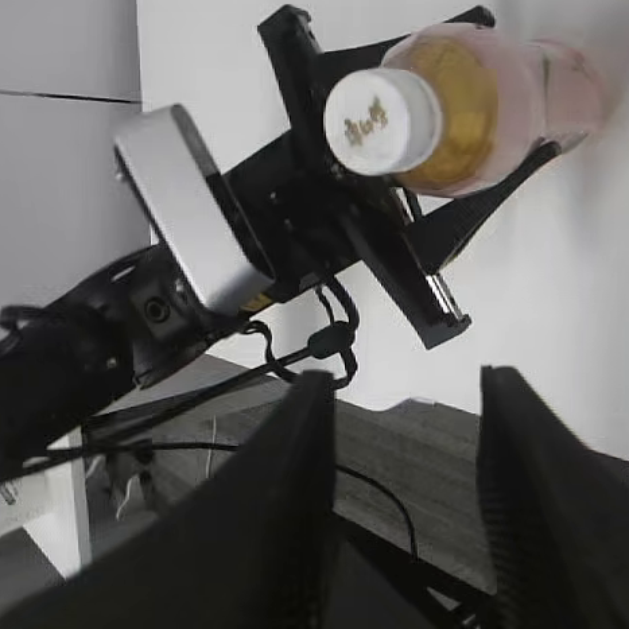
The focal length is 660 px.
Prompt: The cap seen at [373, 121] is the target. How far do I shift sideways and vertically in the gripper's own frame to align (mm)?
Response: 8 to the left, 35 up

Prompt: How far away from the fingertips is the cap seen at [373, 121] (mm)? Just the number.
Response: 106

